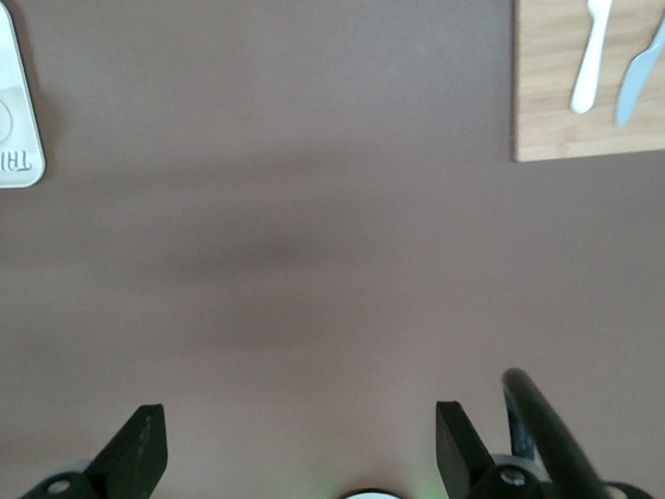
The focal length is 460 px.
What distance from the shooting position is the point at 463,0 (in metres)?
0.483

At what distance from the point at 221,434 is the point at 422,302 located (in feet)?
1.168

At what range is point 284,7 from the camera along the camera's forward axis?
19.43 inches

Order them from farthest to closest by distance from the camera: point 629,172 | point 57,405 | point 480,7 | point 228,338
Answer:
point 57,405 → point 228,338 → point 629,172 → point 480,7

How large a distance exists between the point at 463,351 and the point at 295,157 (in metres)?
0.337

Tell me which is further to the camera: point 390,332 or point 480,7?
point 390,332

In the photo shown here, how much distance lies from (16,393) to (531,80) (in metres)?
0.812

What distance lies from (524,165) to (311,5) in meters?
0.301

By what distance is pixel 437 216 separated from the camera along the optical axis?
559 millimetres

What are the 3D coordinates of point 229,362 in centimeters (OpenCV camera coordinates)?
(-14.3, 15.7, 63.9)

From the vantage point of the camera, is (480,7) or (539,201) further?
(539,201)

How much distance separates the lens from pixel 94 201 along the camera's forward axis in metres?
0.573

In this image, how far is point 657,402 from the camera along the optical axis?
24.68 inches

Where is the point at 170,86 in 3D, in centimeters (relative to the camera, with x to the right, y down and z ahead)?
(-18.7, -18.9, 52.5)

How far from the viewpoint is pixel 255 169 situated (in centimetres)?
55.1

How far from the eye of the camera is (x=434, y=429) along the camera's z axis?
2.160 feet

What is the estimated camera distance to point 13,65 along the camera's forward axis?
521mm

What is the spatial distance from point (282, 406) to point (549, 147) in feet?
1.593

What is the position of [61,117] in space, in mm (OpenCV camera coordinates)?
(-325, -159, 542)

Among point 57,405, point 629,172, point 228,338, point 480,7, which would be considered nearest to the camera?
point 480,7

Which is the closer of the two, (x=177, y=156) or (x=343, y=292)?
(x=177, y=156)

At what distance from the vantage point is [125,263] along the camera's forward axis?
1.964ft

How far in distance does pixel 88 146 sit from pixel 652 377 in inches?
30.98
